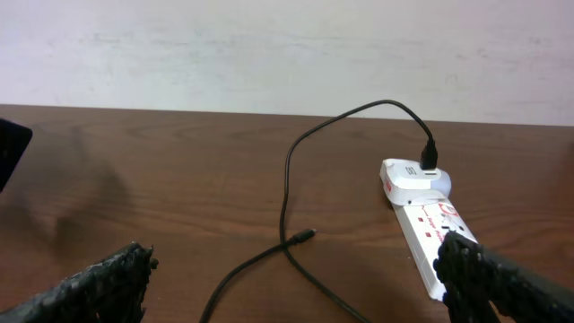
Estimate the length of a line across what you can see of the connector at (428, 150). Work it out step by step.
Real size ≈ 3.5 cm
Opposite edges: (428, 139), (428, 169)
Size in the image = 169 - 139 = 30 px
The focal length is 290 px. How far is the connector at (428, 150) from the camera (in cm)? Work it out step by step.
Depth = focal length × real size / size in the image = 290 × 3.5 / 30 = 33.8 cm
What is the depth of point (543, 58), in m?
0.52
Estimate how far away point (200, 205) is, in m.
0.36
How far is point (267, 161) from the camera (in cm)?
45.2
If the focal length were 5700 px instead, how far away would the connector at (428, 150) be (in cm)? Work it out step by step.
Depth = focal length × real size / size in the image = 5700 × 3.5 / 30 = 665.0 cm
